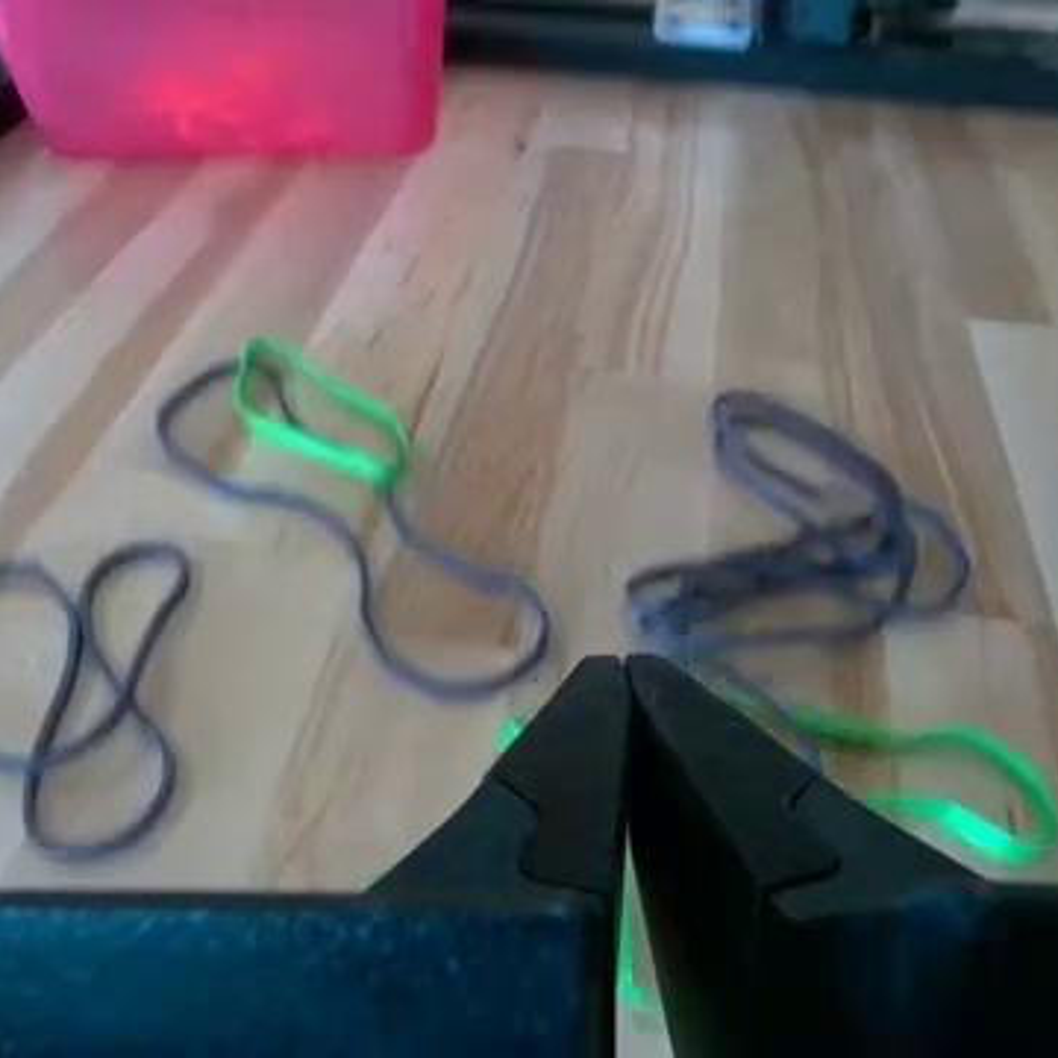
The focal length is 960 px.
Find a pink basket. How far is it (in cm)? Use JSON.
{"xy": [157, 77], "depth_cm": 38.0}
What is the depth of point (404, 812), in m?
0.197
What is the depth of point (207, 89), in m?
0.387
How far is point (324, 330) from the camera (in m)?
0.321
